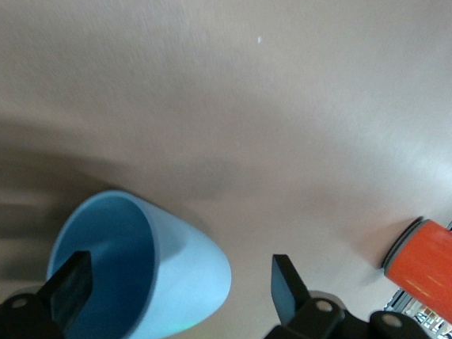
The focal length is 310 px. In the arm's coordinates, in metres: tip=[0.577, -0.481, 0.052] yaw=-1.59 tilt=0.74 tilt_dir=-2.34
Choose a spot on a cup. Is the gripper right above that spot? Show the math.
Cup: pixel (184, 268)
Going straight down, the gripper lands at: (181, 271)
Offset right in the image ≈ 0.001 m
Offset up in the image ≈ 0.003 m
Image right, in the arm's axes = (cos(yaw), sin(yaw)) = (cos(-1.59), sin(-1.59)) = (-0.019, -1.000)
Image up, in the arm's axes = (-sin(yaw), cos(yaw)) = (1.000, -0.019)
Move = offset right × image right + offset up × image up = 0.001 × (-0.019, -1.000) + 0.003 × (1.000, -0.019) = (0.003, -0.001) m
New position = tip + move = (0.577, -0.481) + (0.003, -0.001) = (0.580, -0.482) m
Length of the move = √(0.003² + (-0.001)²) = 0.003 m
Lined up (within 0.02 m)? 0.003 < 0.02, so yes
